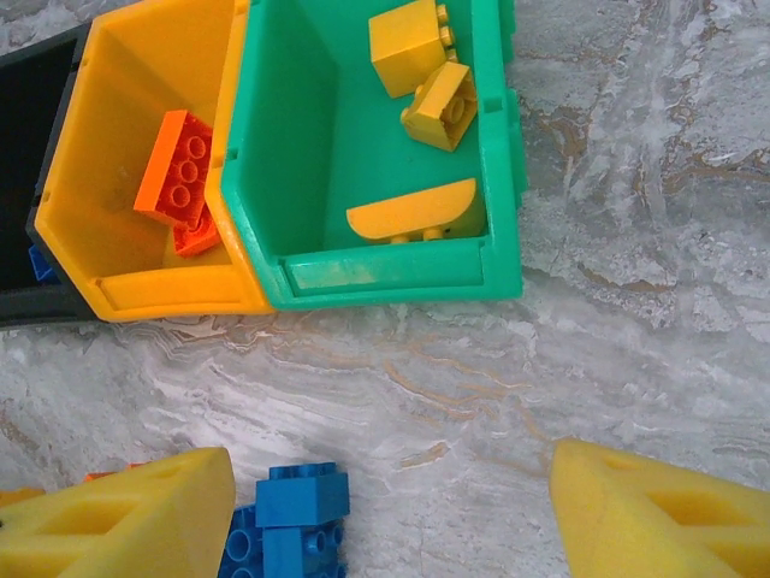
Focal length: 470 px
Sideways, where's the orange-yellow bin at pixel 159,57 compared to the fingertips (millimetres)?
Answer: 145 mm to the left.
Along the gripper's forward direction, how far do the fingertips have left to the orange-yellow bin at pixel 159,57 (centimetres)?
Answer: Approximately 26.2 cm.
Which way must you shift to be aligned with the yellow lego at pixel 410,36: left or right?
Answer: Right.
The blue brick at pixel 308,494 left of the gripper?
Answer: Yes.
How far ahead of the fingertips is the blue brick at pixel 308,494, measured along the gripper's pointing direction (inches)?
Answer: Approximately 2.9 in.
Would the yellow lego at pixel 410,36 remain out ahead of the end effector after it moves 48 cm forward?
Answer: No.
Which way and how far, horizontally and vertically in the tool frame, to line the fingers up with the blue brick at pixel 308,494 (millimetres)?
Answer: 34 mm to the left / 93 mm down.
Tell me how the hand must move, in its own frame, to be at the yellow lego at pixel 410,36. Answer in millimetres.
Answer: 13 mm to the right / 88 mm up / 212 mm forward.
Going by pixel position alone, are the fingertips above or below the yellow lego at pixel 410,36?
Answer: Below.
